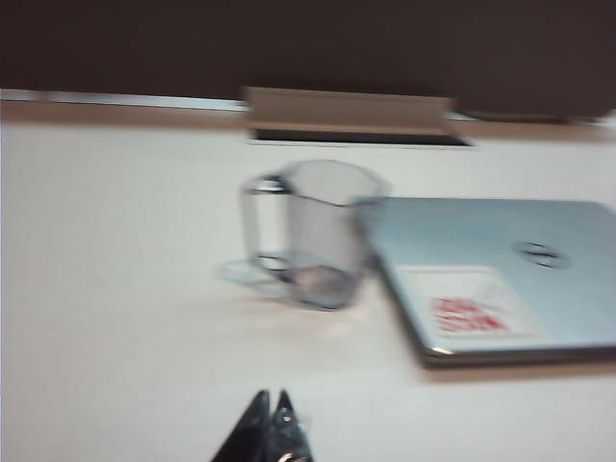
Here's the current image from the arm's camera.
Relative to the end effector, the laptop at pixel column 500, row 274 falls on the right.
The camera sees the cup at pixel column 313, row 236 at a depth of 32 centimetres.
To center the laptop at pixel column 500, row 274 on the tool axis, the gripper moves 17 centimetres to the right and 14 centimetres down.
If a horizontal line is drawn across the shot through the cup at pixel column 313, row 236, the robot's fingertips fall below it.
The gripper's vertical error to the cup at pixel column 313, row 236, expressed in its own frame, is 8 centimetres down.
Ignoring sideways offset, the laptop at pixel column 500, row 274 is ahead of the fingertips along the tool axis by 26 centimetres.
